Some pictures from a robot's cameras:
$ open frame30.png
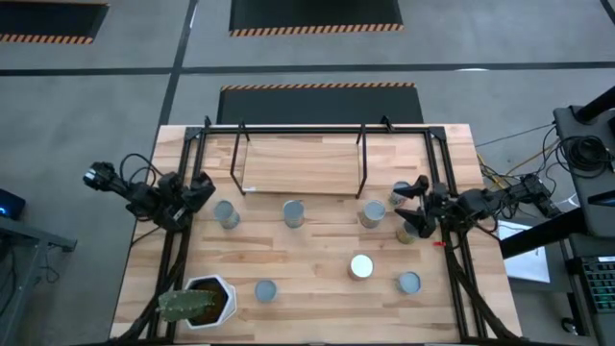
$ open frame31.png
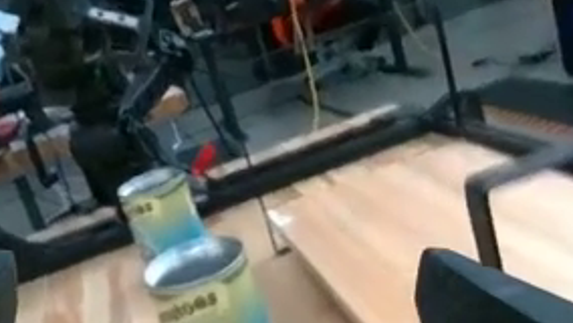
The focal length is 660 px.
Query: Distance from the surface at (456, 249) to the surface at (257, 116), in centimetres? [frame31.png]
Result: 390.8 cm
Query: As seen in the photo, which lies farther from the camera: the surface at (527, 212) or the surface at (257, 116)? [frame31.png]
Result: the surface at (257, 116)
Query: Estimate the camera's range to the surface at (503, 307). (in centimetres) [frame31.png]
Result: 9.0 cm
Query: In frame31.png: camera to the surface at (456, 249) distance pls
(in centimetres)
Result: 44.7 cm
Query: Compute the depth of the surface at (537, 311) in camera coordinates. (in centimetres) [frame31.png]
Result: 8.7 cm
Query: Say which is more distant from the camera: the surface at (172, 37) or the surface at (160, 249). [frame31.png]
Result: the surface at (172, 37)
